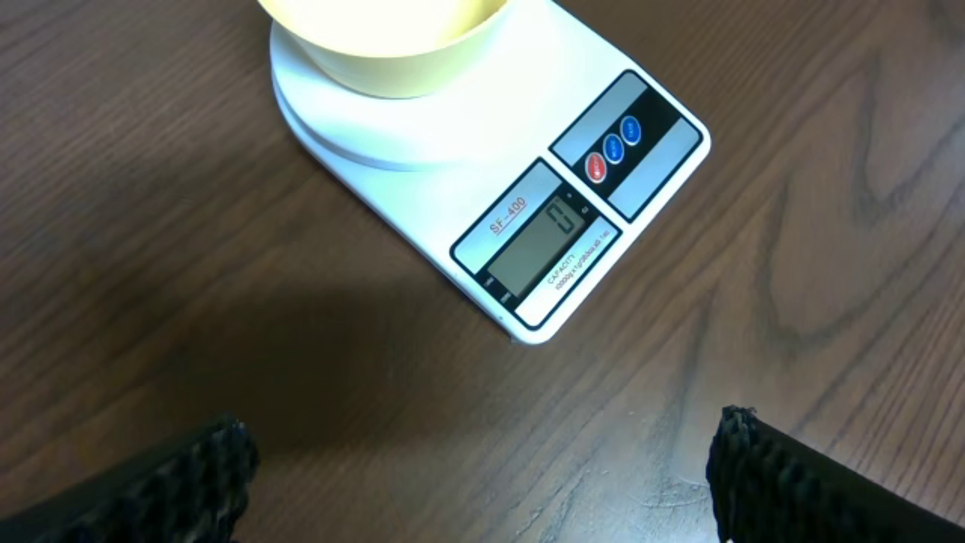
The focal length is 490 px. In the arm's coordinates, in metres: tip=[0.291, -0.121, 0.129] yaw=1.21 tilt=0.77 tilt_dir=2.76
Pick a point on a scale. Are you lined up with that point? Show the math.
Scale: pixel (520, 168)
Spot straight below the gripper: (476, 437)
Error right in the image ≈ 0.020 m
Error up in the image ≈ 0.124 m
Image right, in the arm's axes = (cos(yaw), sin(yaw)) = (cos(1.21), sin(1.21)) = (0.353, 0.936)
Image up, in the arm's axes = (-sin(yaw), cos(yaw)) = (-0.936, 0.353)
Move = error right × image right + error up × image up = 0.020 × (0.353, 0.936) + 0.124 × (-0.936, 0.353) = (-0.109, 0.062) m
Target = tip + move = (0.291, -0.121) + (-0.109, 0.062) = (0.182, -0.059) m
Length of the move = √((-0.109)² + 0.062²) = 0.125 m
Lined up (within 0.02 m)? 0.125 ≥ 0.02, so no
